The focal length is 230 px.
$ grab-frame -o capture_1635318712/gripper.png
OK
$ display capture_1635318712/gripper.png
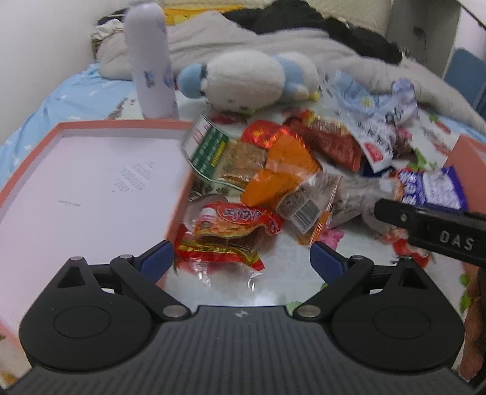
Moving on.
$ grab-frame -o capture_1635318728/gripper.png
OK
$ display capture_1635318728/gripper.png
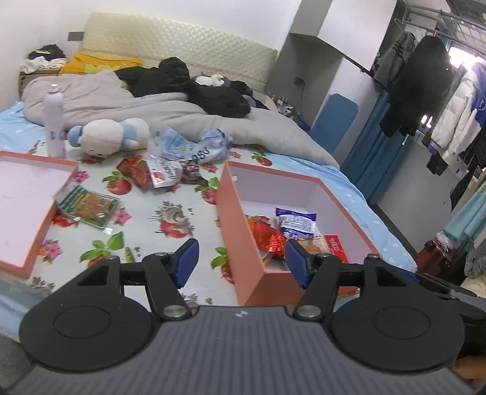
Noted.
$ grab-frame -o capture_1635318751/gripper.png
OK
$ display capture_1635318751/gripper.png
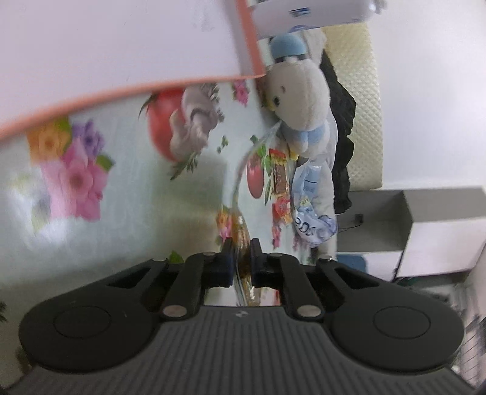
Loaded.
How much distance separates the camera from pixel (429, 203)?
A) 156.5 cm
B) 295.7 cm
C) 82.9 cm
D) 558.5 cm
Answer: A) 156.5 cm
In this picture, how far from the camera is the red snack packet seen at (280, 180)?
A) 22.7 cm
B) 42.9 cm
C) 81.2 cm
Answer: B) 42.9 cm
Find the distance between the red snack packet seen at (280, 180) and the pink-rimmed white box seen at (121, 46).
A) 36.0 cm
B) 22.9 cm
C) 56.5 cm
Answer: A) 36.0 cm
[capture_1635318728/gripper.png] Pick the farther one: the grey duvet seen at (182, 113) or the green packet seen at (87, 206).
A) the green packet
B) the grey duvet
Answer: B) the grey duvet
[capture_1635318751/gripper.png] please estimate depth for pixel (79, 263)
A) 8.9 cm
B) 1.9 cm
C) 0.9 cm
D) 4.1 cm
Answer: A) 8.9 cm
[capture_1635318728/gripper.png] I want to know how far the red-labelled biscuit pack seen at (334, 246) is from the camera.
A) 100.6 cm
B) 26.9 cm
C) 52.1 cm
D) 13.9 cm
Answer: C) 52.1 cm
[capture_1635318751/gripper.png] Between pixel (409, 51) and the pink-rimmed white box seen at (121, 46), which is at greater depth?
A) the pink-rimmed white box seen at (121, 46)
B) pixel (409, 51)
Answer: B) pixel (409, 51)
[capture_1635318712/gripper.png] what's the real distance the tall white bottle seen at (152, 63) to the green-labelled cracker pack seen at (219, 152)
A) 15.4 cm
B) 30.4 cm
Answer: A) 15.4 cm
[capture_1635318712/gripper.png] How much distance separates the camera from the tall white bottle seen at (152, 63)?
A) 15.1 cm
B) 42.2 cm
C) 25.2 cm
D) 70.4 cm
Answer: C) 25.2 cm
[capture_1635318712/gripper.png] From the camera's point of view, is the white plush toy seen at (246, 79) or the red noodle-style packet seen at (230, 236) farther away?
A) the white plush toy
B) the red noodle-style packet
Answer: A) the white plush toy
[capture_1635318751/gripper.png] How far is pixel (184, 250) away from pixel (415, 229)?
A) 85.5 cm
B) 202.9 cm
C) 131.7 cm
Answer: B) 202.9 cm
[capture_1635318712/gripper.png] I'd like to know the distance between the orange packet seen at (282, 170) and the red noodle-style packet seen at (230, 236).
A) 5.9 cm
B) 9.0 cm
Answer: B) 9.0 cm
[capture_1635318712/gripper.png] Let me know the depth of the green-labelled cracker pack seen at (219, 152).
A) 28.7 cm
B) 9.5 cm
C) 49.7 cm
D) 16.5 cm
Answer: A) 28.7 cm
